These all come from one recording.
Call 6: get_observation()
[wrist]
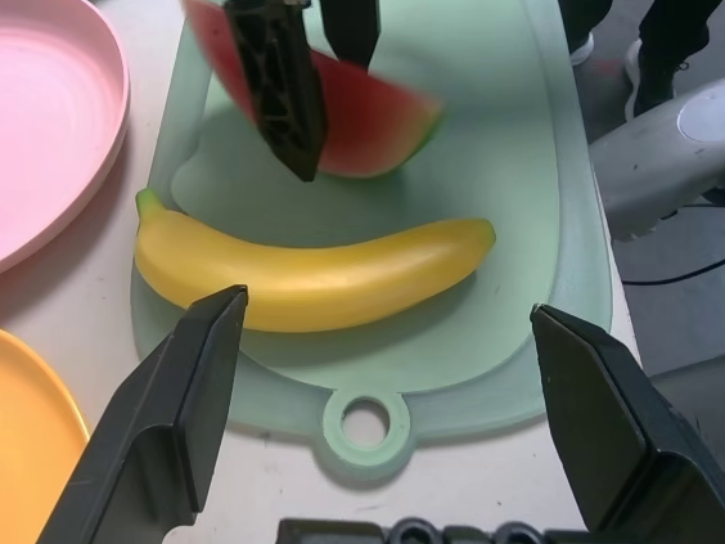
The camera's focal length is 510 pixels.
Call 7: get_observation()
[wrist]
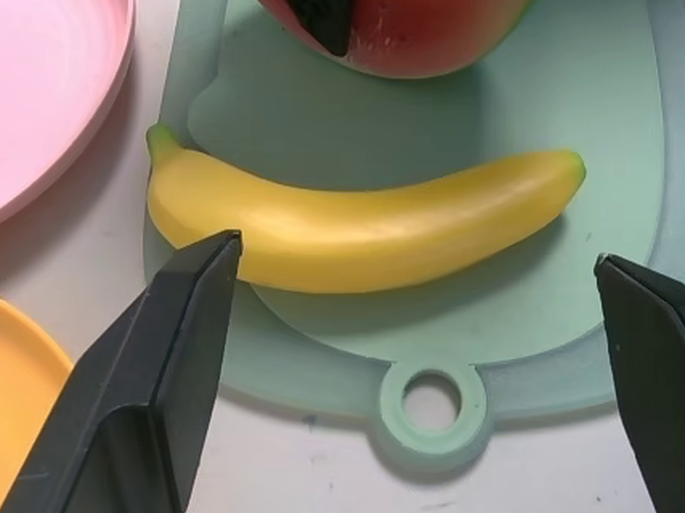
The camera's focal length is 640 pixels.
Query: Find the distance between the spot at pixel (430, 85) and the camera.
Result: Approximately 238 millimeters
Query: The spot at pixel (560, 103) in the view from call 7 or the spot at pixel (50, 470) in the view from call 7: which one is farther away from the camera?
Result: The spot at pixel (560, 103) in the view from call 7
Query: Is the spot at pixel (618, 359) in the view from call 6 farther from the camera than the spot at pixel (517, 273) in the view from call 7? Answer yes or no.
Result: No
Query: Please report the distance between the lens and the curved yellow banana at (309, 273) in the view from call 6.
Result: Approximately 188 millimeters
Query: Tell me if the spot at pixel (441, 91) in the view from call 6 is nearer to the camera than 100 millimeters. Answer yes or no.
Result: No
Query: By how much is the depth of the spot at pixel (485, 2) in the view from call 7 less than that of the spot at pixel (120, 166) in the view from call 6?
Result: 50 millimeters
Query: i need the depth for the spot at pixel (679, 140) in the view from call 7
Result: Approximately 217 millimeters
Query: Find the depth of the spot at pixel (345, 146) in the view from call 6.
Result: Approximately 208 millimeters
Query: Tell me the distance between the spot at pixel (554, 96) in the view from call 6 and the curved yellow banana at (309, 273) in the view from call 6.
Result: Approximately 155 millimeters
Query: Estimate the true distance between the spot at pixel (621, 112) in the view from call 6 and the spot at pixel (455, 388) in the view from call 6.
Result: Approximately 1182 millimeters
